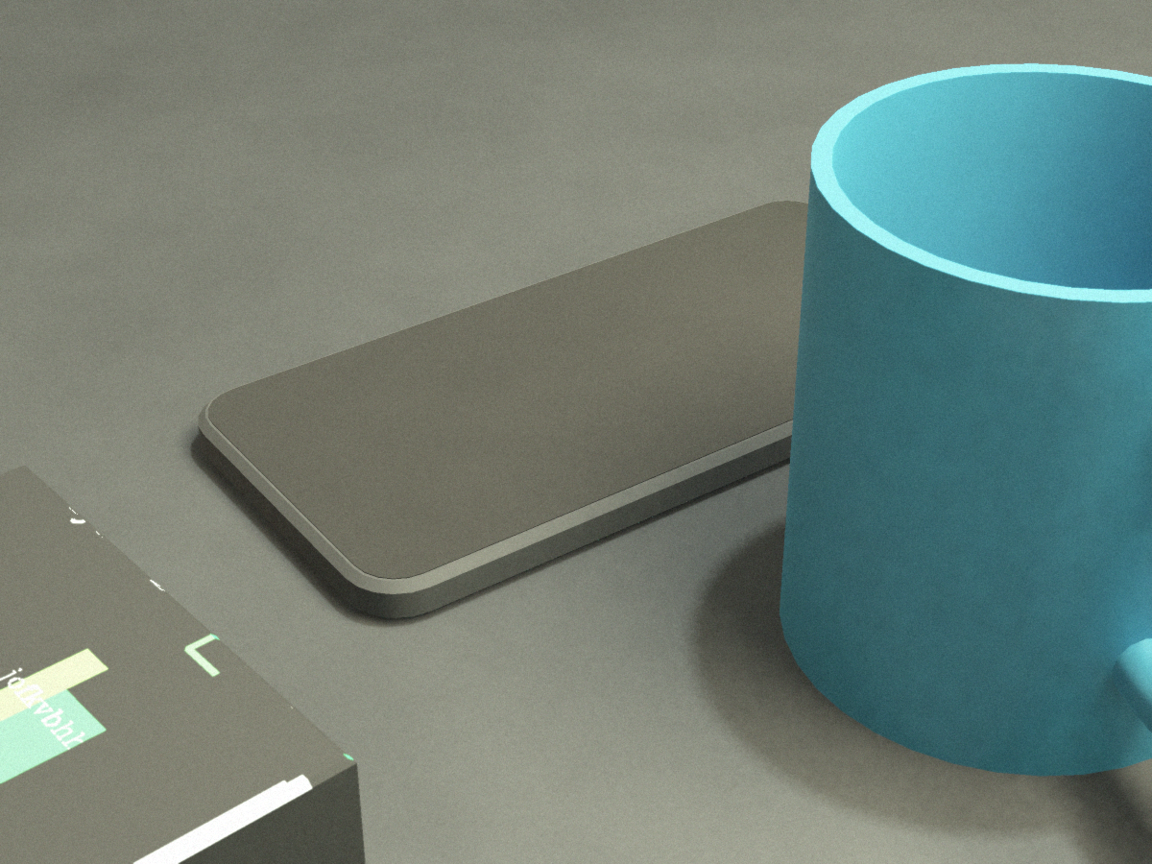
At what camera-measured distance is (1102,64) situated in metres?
0.52

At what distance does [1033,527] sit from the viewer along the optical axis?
10.97 inches

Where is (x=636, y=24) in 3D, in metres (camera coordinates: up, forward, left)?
(0.109, 0.543, -0.016)

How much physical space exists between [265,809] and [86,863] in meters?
0.02

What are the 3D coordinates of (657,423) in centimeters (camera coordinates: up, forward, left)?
(0.1, 36.8, -1.5)

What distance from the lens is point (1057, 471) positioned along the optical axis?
10.75 inches

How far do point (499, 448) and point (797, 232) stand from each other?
101 millimetres

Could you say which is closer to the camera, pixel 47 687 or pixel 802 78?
pixel 47 687

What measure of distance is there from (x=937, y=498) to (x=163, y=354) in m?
0.18

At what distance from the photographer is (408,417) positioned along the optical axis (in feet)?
1.21

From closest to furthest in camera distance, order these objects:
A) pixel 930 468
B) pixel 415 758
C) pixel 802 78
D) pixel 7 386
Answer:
pixel 930 468
pixel 415 758
pixel 7 386
pixel 802 78

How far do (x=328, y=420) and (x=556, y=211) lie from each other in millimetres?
106

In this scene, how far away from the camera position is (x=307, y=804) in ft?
0.82

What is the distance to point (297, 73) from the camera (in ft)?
1.69

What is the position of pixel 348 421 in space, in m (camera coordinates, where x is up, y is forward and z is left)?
(0.002, 0.368, 0.041)

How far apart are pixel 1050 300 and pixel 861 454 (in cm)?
4.1

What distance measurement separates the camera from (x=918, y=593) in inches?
11.53

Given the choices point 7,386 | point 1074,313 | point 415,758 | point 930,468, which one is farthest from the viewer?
point 7,386

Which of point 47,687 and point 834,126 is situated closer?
point 47,687

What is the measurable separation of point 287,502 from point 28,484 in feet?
0.19

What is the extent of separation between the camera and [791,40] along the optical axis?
53.4 cm

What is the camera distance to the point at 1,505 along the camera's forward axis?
29.5cm

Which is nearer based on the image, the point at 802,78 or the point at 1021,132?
the point at 1021,132
